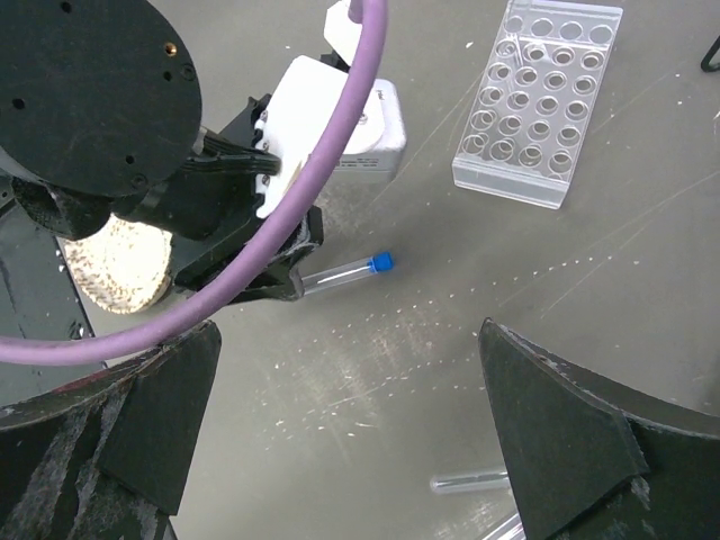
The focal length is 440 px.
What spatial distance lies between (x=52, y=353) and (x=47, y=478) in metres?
0.065

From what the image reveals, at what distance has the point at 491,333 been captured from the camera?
13.9 cm

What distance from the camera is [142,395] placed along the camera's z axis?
9.6 centimetres

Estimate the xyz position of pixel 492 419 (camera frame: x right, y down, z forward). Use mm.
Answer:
(88, 96, 291)

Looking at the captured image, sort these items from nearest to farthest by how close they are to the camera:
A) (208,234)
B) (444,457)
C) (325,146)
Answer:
(325,146) → (208,234) → (444,457)

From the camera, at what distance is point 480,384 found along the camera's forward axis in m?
0.297

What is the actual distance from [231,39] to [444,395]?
372mm

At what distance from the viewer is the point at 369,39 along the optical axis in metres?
0.120

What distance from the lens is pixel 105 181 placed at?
117 millimetres

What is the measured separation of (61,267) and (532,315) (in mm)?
414

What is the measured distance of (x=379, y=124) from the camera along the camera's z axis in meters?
0.180

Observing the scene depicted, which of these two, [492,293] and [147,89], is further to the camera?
[492,293]

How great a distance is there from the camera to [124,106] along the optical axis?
0.377ft

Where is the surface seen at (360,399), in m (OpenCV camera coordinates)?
(0.001, 0.090, 0.315)

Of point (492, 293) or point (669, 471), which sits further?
point (492, 293)

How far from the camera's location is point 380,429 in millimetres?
307

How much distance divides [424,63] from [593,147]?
5.80 inches

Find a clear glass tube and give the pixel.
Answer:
(471,482)
